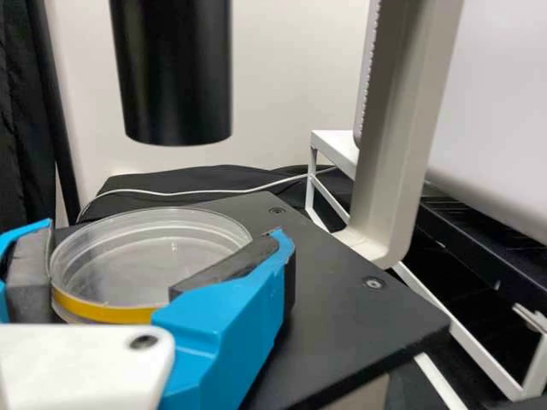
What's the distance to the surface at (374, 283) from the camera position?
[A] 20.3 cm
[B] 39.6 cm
A
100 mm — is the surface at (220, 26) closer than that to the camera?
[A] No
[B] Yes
A
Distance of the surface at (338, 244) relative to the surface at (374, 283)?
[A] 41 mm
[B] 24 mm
A
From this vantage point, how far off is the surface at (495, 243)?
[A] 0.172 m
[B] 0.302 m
B
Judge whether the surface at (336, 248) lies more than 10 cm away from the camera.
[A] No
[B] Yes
B
